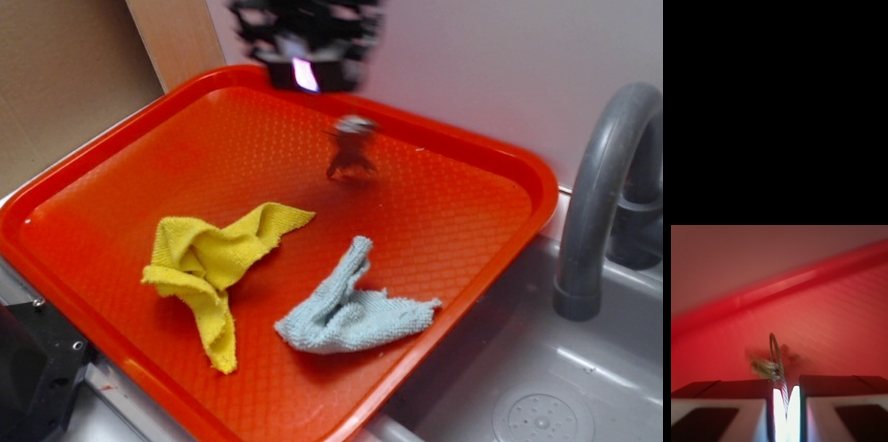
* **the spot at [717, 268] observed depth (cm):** 16
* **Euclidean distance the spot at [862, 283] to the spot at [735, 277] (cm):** 14
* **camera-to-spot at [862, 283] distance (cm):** 16
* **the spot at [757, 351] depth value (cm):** 16
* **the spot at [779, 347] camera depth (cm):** 16
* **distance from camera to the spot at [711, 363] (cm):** 17
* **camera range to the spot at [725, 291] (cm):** 16
